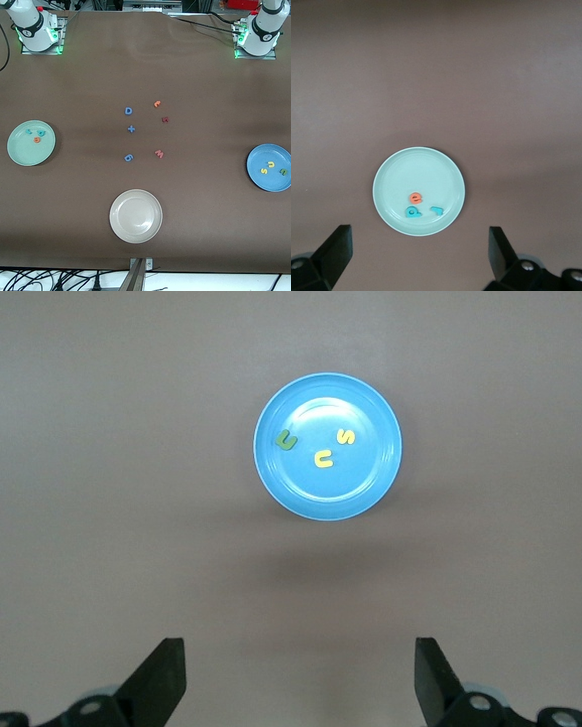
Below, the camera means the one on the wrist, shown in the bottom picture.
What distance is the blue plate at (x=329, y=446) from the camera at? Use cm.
~54.0 cm
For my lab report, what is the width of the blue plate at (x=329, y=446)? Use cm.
~19.9 cm
